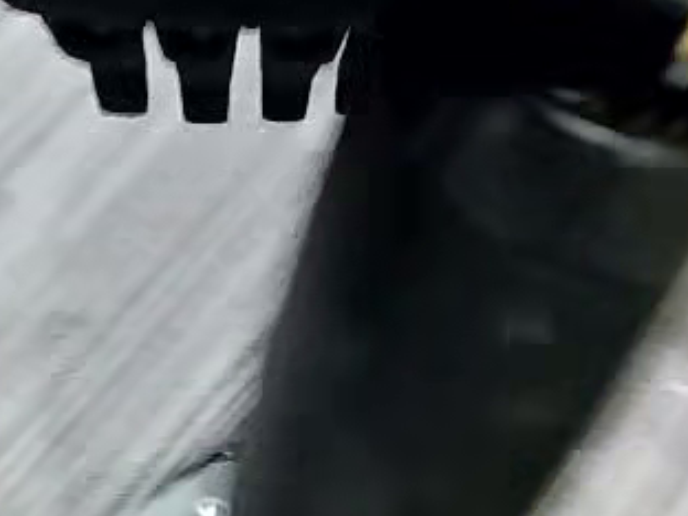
Q: Looking at this photo, what's the depth of the spot at pixel <208, 448>? (in mm) Leave out the unit.
A: 576
Q: the spot at pixel <488, 503> vs the spot at pixel <7, 243>, which is further away
A: spot at pixel <7, 243>
Q: What's the range from the camera to the spot at pixel <135, 135>? (in mm) Leave out the unit.
A: 629
Q: Camera-to-spot at pixel <466, 181> range? (in mm) Leave out the unit.
A: 64
Q: Judging from the image, how far is the spot at pixel <12, 133> from the spot at pixel <7, 243>? (in mm) Leave out the unit.
A: 111
